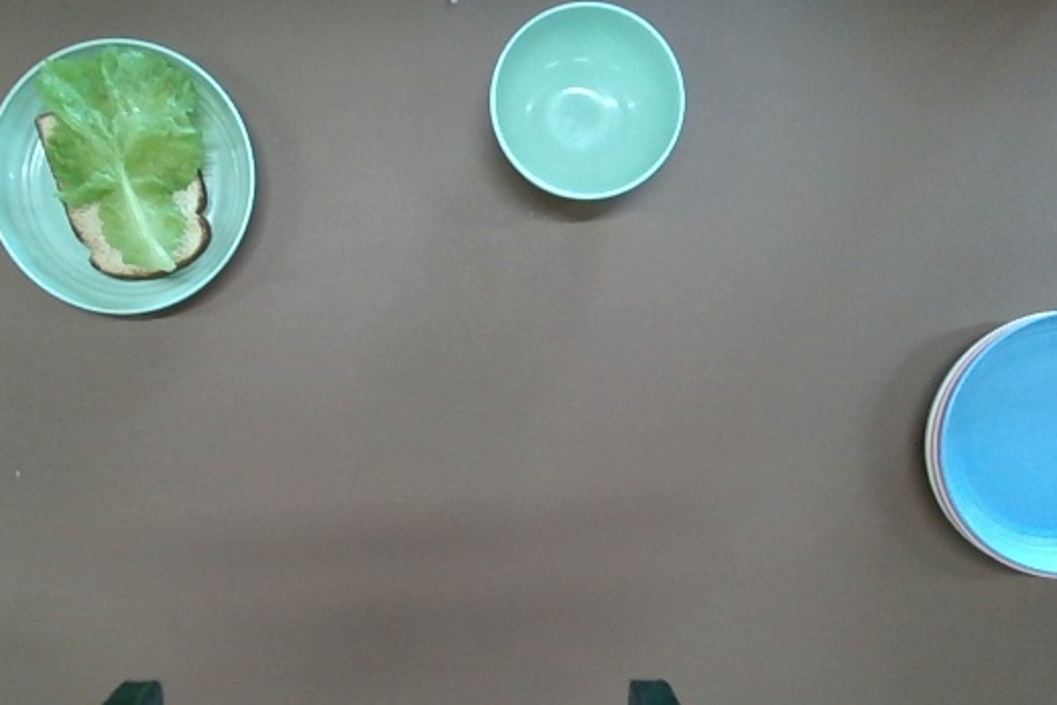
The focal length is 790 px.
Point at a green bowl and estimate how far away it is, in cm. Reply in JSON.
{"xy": [588, 88], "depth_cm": 58.1}
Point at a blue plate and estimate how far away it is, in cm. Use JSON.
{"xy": [1017, 413], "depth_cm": 58.7}
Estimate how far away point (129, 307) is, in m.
0.591
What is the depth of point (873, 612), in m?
0.619
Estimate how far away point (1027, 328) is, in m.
0.564
